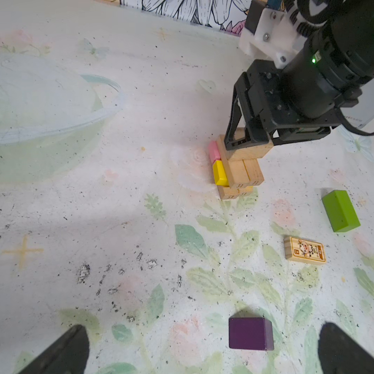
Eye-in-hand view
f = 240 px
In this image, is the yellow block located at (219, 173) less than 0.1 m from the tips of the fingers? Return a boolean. False
